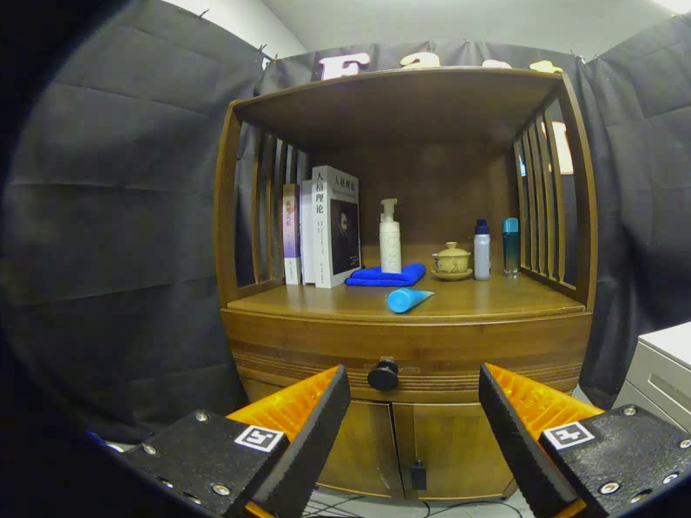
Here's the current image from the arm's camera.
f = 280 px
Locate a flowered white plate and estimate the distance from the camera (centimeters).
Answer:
No flowered white plate visible.
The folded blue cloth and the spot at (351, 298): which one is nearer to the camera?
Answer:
The spot at (351, 298).
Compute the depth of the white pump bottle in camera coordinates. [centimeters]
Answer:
Approx. 57.9 cm.
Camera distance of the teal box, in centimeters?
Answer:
Can't see any teal box.
